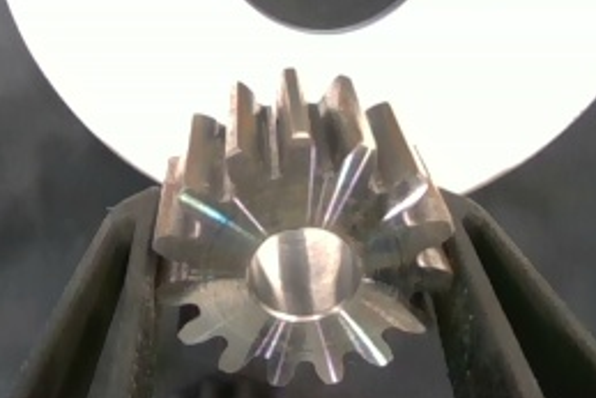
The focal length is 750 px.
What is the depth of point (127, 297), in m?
0.098
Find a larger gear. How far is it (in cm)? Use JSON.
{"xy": [307, 219], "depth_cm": 10.1}
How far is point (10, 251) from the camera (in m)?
0.191
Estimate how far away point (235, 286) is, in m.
0.105
